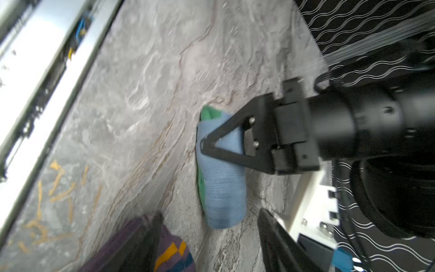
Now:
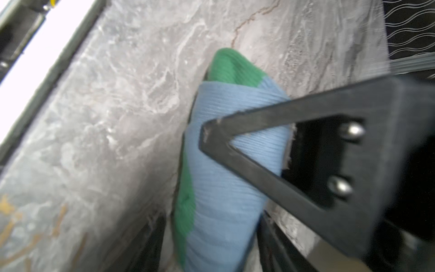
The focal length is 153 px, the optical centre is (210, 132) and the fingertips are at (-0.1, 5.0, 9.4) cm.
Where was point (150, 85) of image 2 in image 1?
[129, 93]
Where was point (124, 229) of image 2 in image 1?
[124, 183]
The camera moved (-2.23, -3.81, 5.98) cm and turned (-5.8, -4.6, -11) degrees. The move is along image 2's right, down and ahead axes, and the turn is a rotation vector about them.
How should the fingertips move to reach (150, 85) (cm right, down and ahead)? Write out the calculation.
Match in image 1: (129, 93)
Lens distortion: small
With the camera's turn undone = (129, 93) rotated by (5.8, 4.6, 11) degrees = (152, 64)
Shift in y = 64 - 85 = -21 px
Pixels from centre = 64 - 132 = -68 px
Depth = (focal length × move down - pixels from centre × move ahead) / shift = (153 × (-3.81) - (-68) × 5.98) / (-21) = (-582.93 - (-406.64)) / (-21) = -176.29 / (-21) = 8.4 cm
Right of the camera ≈ -3.3 cm
Down from the camera ≈ -2.4 cm
Offset = (right, down, depth) - fingertips = (-3.3, -2.4, 8.4) - (-0.1, 5.0, 9.4) = (-3.2, -7.4, -1.0) cm
Would the fingertips close on that exact spot? no
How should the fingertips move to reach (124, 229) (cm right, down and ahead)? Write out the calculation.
Match in image 1: (124, 183)
Lens distortion: small
With the camera's turn undone = (124, 183) rotated by (5.8, 4.6, 11) degrees = (135, 150)
Shift in y = 150 - 229 = -79 px
Pixels from centre = 150 - 132 = 18 px
Depth = (focal length × move down - pixels from centre × move ahead) / shift = (153 × (-3.81) - 18 × 5.98) / (-79) = (-582.93 - 107.64) / (-79) = -690.57 / (-79) = 8.7 cm
Right of the camera ≈ -4.9 cm
Down from the camera ≈ 5.2 cm
Offset = (right, down, depth) - fingertips = (-4.9, 5.2, 8.7) - (-0.1, 5.0, 9.4) = (-4.8, 0.2, -0.7) cm
Would the fingertips close on that exact spot? maybe
